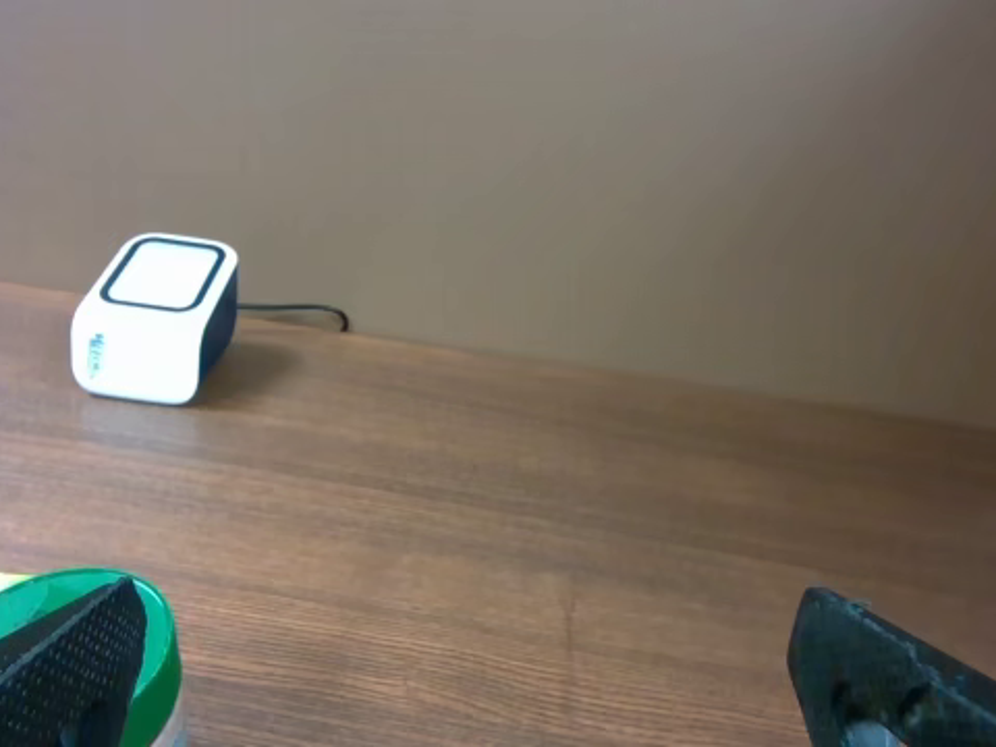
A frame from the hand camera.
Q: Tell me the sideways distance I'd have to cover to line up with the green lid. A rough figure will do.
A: 14 cm left
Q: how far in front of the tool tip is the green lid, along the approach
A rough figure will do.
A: about 8 cm
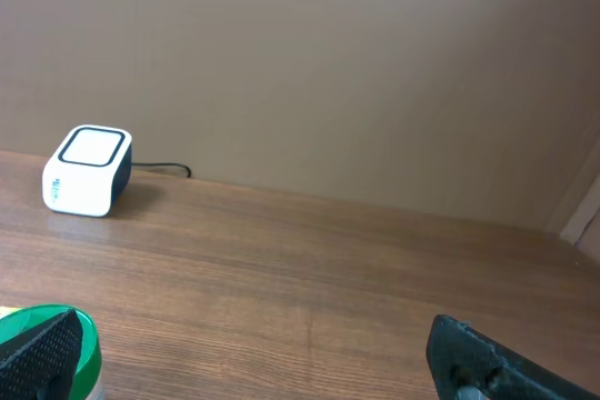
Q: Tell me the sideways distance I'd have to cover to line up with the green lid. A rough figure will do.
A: 13 cm left
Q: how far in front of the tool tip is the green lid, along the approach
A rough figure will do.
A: about 9 cm
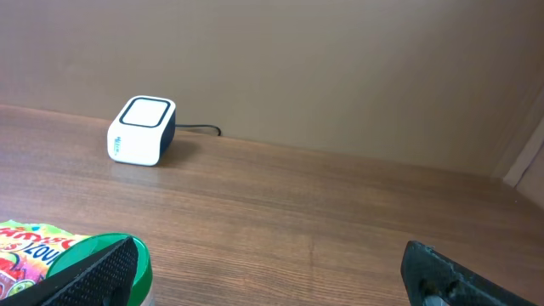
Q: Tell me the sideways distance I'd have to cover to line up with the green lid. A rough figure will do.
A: 13 cm left
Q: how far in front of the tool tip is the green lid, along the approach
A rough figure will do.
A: about 9 cm
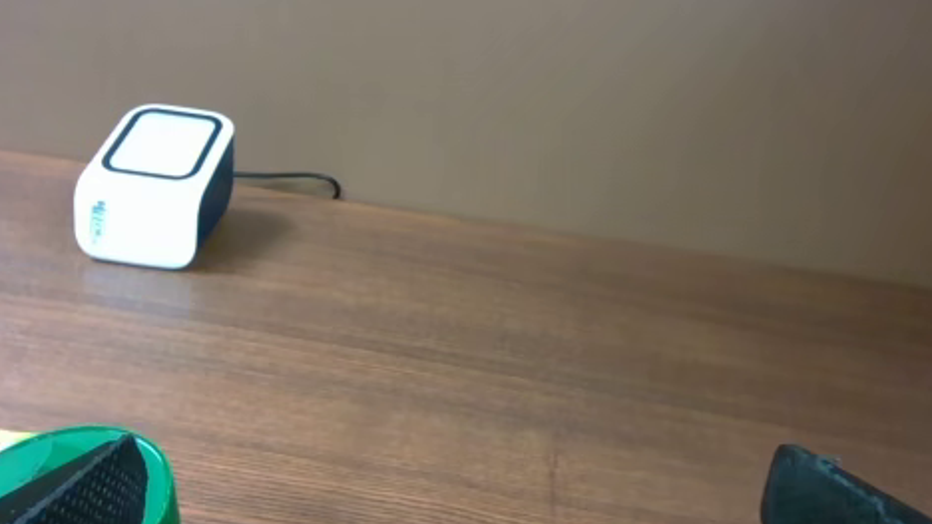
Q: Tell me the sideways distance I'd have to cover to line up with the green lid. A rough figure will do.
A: 13 cm left
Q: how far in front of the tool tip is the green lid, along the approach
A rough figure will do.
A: about 9 cm
